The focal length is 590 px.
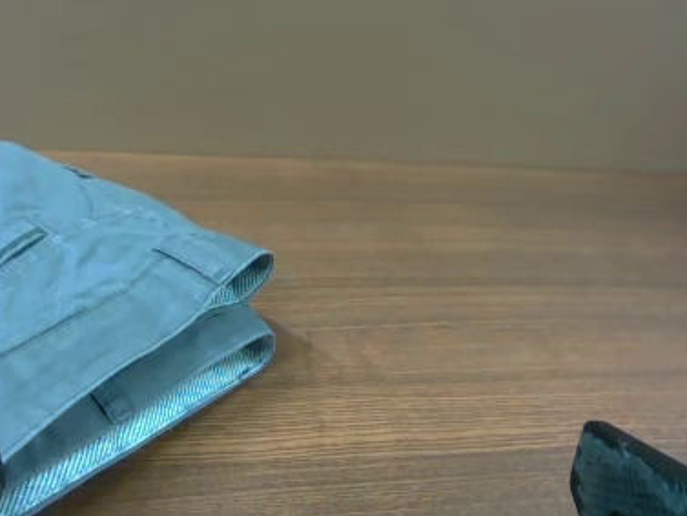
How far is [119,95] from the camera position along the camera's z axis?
1.827 ft

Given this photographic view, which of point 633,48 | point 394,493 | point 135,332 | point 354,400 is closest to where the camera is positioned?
point 135,332

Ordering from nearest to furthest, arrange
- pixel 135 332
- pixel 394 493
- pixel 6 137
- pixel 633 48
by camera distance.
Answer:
pixel 135 332, pixel 394 493, pixel 6 137, pixel 633 48

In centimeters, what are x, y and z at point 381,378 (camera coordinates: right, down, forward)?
(2.3, 7.4, 37.1)

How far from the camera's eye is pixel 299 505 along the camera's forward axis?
0.288 m

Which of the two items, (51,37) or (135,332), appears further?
(51,37)

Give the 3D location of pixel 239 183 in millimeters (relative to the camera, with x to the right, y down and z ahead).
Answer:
(-101, -72, 566)

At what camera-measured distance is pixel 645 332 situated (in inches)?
17.77

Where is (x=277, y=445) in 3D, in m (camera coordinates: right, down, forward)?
(-0.036, 0.100, 0.316)

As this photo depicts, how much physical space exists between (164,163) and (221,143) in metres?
0.063

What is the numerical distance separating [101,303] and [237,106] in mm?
348

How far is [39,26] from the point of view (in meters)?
0.506

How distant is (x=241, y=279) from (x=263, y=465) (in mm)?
99

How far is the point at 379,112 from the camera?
619 mm

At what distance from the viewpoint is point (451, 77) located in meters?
0.610

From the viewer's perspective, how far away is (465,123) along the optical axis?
64.5 cm

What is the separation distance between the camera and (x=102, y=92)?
55.2 centimetres

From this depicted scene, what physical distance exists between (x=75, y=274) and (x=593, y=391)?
0.320 metres

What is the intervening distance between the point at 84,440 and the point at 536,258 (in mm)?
396

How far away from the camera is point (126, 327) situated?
0.914 feet

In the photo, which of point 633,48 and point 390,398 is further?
point 633,48

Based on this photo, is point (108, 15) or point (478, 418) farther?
point (108, 15)

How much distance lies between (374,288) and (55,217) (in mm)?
231
